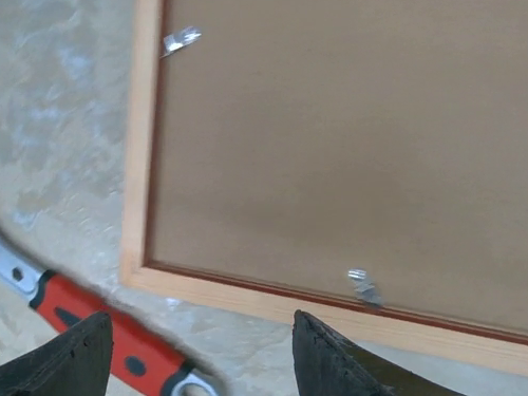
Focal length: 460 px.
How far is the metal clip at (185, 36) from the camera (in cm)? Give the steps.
Physical span ≈ 2.0 cm
Endpoints: (163, 47), (199, 30)
Span in pixels = √((199 − 163)² + (47 − 30)²) = 40 px
Depth = focal length × physical span ÷ span in pixels = 460 × 2.0 ÷ 40 = 23.0 cm
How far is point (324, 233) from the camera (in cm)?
22.3
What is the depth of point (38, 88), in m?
0.27
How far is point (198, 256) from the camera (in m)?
0.25
